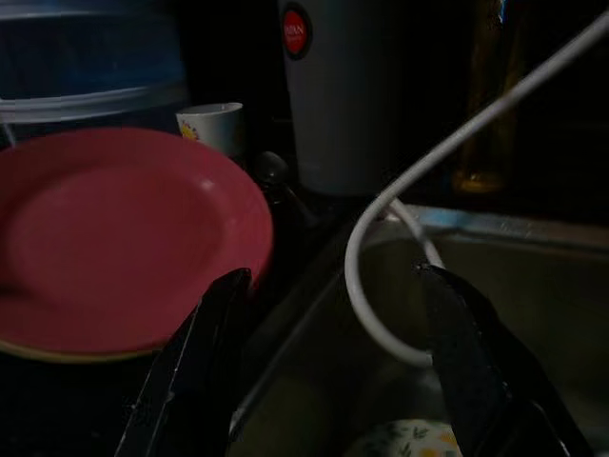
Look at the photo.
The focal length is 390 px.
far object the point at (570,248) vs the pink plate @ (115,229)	The point at (570,248).
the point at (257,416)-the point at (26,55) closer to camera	The point at (257,416).
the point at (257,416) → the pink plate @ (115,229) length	16.9 centimetres.
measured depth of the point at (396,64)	35.0 centimetres.
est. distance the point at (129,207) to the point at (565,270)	37.1 centimetres.
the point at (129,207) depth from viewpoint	30.2 centimetres.
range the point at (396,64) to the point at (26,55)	39.7 centimetres.
